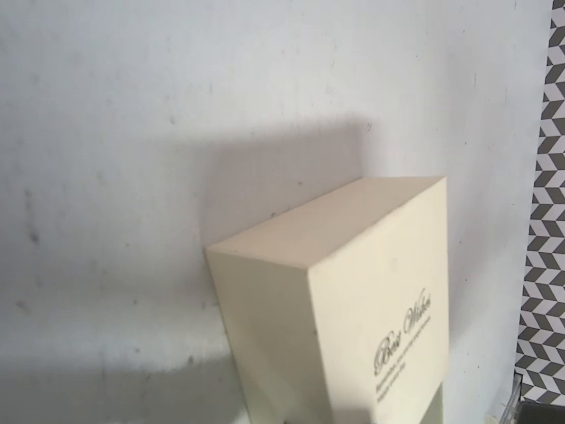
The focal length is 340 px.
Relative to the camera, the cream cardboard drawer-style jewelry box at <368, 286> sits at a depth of 3 inches.
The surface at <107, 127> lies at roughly 3 inches from the camera.
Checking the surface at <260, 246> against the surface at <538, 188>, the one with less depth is the surface at <260, 246>.
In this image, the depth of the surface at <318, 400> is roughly 3 inches.
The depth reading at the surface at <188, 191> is 3 inches.
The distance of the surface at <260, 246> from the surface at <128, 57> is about 2 inches.
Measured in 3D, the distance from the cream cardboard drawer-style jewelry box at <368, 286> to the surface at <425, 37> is 6 inches.
